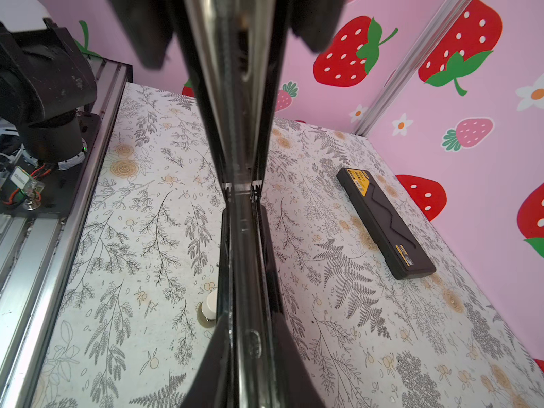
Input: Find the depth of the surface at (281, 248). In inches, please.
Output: ~14.4 in
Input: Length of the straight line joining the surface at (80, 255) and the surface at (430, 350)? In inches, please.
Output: ~19.3 in
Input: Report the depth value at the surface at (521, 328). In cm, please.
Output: ~49.0 cm
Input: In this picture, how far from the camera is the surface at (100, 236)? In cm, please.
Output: ~26.5 cm
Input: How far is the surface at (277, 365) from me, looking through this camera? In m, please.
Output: ~0.064 m
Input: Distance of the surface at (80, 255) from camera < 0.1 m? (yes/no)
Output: No
